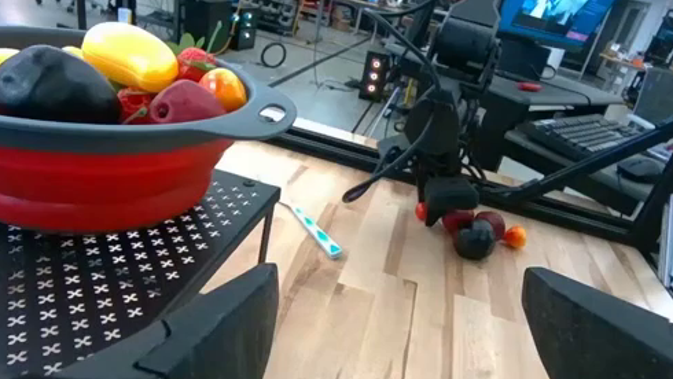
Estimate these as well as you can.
Input: I want the depth gap: how far behind the spot at column 607, row 315 is the spot at column 345, row 363? Measure in centimetres. Roughly is fine.
Output: 25 cm
Input: I want the depth gap: how far behind the spot at column 481, row 4 is the spot at column 563, row 224? Measure in centimetres. Roughly is fine.
Output: 14 cm
Input: I want the depth gap: how far behind the spot at column 147, row 267 is the spot at column 425, row 181? Measure in centimetres. Roughly is fine.
Output: 27 cm
Input: Find the distance between the spot at column 223, row 378 and the camera. Measure in centimetres. Roughly is fine.
Output: 8 cm
Input: Between the spot at column 563, row 224 and the spot at column 147, row 267, how far is it? Measure in centimetres. Roughly is fine.
Output: 53 cm
Input: How far is the spot at column 425, row 181 to the spot at column 223, row 378? Measure in centimetres. Roughly is fine.
Output: 45 cm
